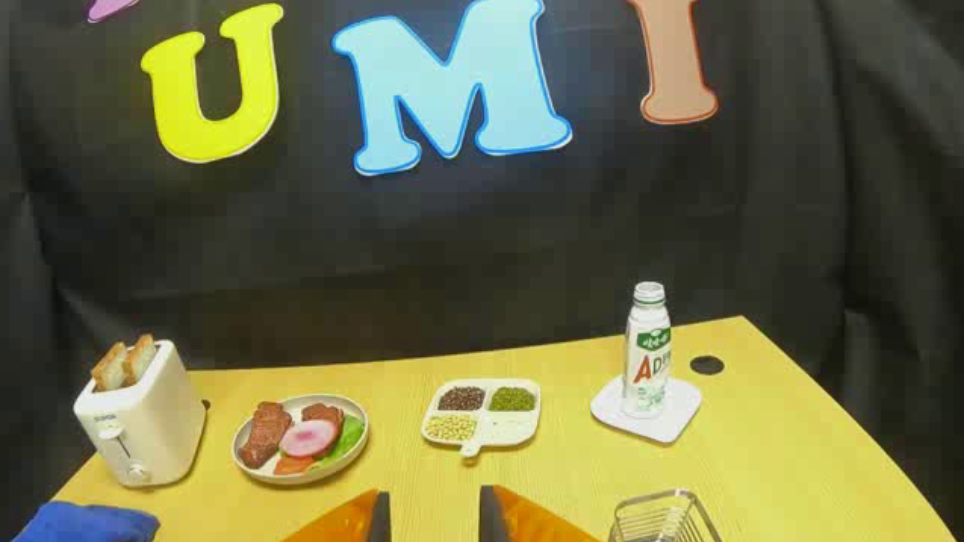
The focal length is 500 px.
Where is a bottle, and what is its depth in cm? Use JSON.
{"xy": [645, 339], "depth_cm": 56.2}
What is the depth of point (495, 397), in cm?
70.1
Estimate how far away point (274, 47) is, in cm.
74.6
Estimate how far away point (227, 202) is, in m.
0.867
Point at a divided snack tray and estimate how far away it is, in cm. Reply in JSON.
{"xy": [504, 426], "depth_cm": 63.0}
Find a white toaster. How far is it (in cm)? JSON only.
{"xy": [141, 418], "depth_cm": 55.2}
